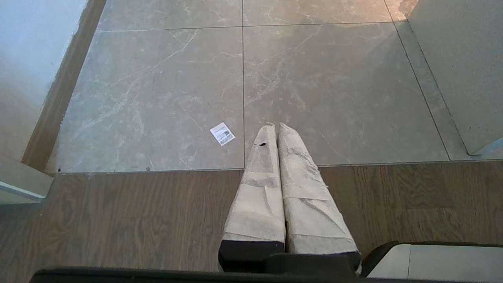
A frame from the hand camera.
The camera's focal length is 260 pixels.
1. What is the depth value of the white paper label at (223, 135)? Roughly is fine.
800 millimeters
